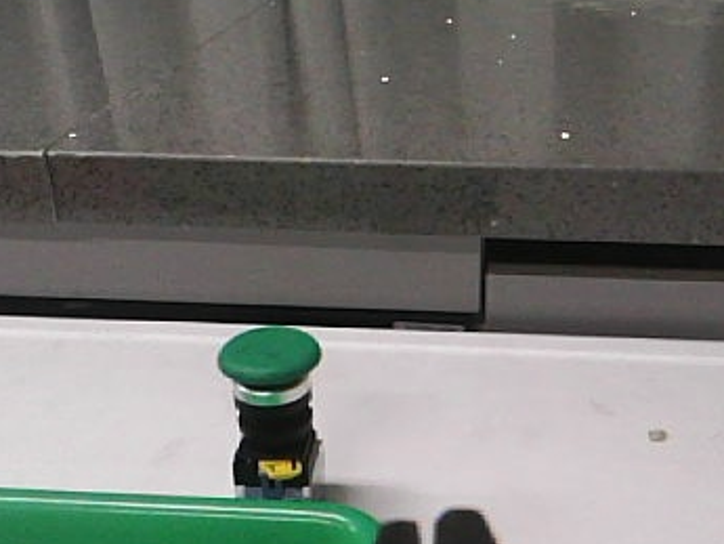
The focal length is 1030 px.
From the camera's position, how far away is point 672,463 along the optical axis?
1.447ft

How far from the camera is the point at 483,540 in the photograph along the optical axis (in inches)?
4.09

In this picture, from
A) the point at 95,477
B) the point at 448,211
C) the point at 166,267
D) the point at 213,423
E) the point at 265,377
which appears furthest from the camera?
the point at 166,267

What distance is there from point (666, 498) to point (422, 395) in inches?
5.09

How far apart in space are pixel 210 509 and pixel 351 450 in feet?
0.309

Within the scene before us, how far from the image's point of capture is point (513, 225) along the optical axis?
0.518 meters

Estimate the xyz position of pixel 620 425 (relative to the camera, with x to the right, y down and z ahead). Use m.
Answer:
(0.119, 0.071, 0.468)

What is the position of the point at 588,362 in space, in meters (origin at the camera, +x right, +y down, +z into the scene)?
(0.116, 0.046, 0.520)

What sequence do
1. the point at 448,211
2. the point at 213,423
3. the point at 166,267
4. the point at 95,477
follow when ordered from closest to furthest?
the point at 95,477
the point at 213,423
the point at 448,211
the point at 166,267

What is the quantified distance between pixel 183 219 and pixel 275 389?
0.191 metres

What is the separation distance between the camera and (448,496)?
0.426 metres

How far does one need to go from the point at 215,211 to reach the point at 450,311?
137 millimetres

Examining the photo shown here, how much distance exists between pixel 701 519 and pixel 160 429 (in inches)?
9.61

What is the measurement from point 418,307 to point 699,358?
15.1 centimetres

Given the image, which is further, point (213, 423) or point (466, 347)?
point (466, 347)

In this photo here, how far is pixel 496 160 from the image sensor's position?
1.692 ft

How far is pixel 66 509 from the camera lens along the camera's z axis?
0.389 m

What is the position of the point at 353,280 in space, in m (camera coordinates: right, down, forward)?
(-0.004, 0.005, 0.563)

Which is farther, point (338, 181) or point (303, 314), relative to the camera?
point (303, 314)

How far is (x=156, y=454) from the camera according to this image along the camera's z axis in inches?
18.29

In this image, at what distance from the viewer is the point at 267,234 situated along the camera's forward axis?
55.6cm

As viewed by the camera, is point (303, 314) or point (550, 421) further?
point (303, 314)

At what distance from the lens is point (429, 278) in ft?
1.824
